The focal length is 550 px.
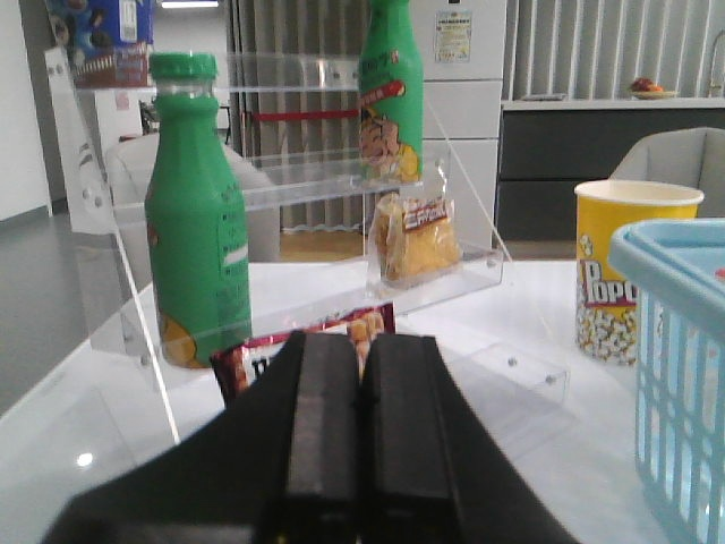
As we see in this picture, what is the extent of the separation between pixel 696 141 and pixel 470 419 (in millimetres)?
1832

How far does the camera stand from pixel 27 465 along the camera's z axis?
448 mm

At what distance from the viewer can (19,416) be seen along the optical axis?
51.3 cm

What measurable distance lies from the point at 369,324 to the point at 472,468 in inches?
13.19

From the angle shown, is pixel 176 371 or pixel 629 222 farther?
pixel 629 222

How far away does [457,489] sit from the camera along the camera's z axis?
7.1 cm

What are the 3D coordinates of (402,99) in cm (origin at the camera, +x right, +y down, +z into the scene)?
(3.7, -14.1, 53.1)

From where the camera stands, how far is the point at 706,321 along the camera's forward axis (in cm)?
27.2

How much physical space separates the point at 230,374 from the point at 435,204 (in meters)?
0.25

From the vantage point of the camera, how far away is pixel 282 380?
9.5cm

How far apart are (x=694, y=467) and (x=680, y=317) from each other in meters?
0.10

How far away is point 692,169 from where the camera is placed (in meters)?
1.63

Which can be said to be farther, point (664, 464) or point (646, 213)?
point (646, 213)

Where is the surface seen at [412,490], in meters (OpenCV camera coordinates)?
(0.006, 0.031, 0.070)

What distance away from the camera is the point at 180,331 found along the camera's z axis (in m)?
0.38

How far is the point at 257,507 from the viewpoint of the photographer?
0.06 meters

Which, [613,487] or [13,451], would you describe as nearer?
[613,487]

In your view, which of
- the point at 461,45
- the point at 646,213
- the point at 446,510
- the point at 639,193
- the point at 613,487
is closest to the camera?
the point at 446,510

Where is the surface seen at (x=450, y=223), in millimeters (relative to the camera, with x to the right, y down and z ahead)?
(83, -22, 529)

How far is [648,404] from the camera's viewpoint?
38.3 cm

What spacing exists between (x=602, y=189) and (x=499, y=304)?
0.22m

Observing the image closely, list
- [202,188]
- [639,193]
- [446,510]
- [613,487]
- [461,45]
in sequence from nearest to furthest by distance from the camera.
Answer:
[446,510], [202,188], [613,487], [639,193], [461,45]
